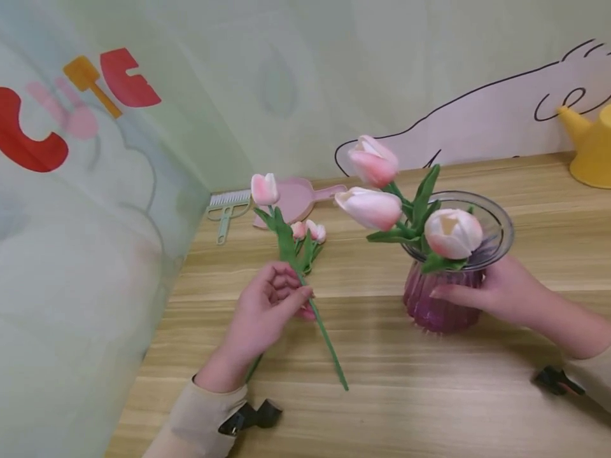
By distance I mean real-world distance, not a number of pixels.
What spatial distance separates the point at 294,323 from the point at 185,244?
0.985 ft

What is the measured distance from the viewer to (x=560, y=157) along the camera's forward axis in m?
0.552

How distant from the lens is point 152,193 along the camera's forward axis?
55.4 cm

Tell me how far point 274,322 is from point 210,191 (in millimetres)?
457

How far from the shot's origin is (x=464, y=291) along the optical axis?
0.314 m

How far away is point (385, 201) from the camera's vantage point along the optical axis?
0.691 ft

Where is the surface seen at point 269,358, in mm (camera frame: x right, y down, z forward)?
(-54, 214, 466)

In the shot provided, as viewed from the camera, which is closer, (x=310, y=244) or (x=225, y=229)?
(x=310, y=244)

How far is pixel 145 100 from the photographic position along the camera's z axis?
0.550 meters

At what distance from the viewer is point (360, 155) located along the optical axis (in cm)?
23.9

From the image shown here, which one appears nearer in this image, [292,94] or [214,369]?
[214,369]

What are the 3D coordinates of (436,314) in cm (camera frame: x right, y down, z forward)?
(15.9, 11.5, 36.9)

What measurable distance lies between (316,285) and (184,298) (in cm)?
24.8

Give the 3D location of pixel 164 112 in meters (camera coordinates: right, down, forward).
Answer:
(-0.252, -0.232, 0.573)

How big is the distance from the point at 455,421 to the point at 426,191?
0.317m

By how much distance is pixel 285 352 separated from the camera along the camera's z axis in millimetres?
465

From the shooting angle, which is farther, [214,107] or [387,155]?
[214,107]

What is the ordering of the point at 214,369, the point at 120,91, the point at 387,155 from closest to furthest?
the point at 387,155, the point at 214,369, the point at 120,91

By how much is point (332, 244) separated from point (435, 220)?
1.300 feet

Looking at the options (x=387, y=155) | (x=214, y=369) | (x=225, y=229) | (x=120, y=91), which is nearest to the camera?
(x=387, y=155)

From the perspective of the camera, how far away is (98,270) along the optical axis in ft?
1.448

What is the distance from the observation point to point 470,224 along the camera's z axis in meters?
0.169

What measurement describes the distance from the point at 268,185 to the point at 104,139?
0.290 metres
